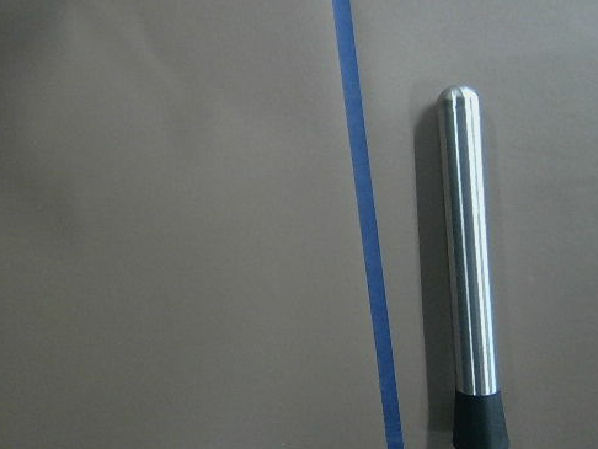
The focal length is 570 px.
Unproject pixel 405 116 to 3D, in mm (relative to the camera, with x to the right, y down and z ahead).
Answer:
(61, -63, 327)

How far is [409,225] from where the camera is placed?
0.33 metres

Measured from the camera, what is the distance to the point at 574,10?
320mm

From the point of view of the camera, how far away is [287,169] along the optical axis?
330 mm

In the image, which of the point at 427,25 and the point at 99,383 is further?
the point at 99,383

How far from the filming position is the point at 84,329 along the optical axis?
0.34m

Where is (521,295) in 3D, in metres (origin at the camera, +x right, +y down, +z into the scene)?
(0.133, 0.043, 0.339)

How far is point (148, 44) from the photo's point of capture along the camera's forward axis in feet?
1.06

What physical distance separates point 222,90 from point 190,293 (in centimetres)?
11.9

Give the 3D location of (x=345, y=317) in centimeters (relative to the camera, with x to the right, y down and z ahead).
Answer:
(2.7, 5.5, 34.0)

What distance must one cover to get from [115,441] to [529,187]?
28.8 cm

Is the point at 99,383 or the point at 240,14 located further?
the point at 99,383

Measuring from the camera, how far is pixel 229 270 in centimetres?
33.7

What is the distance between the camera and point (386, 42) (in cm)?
32.2

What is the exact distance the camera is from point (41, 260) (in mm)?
336

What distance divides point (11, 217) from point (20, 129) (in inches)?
1.96

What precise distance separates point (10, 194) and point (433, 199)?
24.3 centimetres

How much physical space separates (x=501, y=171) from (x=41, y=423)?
309 mm

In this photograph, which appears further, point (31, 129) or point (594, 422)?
point (594, 422)

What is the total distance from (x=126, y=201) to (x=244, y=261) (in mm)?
76

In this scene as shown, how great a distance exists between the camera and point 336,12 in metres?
0.32
